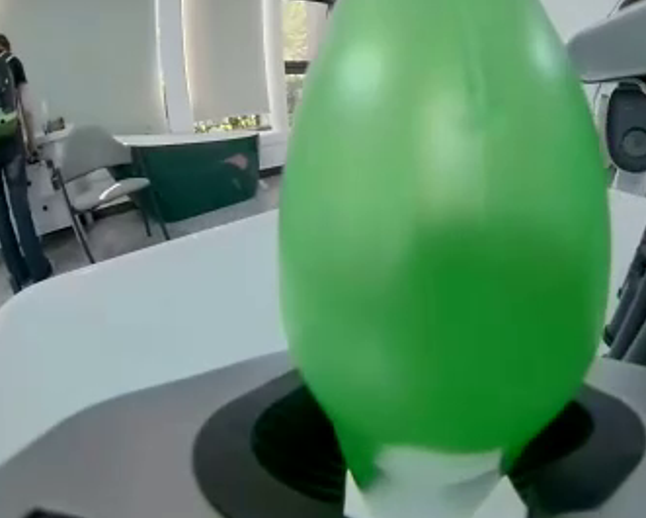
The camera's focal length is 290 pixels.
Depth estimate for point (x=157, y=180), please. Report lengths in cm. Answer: 194.7 cm
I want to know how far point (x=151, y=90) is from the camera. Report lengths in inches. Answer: 90.4 in
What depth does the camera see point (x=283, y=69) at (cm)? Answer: 262.6 cm
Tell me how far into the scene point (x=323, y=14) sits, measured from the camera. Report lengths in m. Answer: 2.635 m
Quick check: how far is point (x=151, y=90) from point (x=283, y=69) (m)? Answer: 1.247 m
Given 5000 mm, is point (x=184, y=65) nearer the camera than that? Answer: yes
